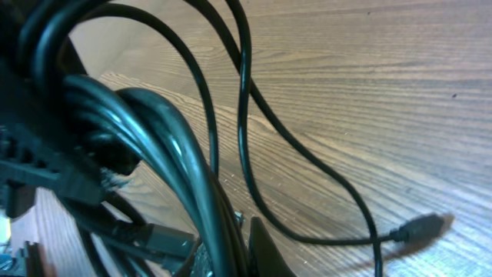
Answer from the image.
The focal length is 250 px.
How wide is the small plug located at <420, 230> where the fingers would close on it? Report lengths in inches. -> about 0.6 inches
What is the true length of the small plug located at <420, 230>, not its size in pixels? Report lengths in inches. -> about 1.5 inches
What's the camera's distance to the small plug located at <420, 230>? Report lengths in inches. -> about 6.9 inches
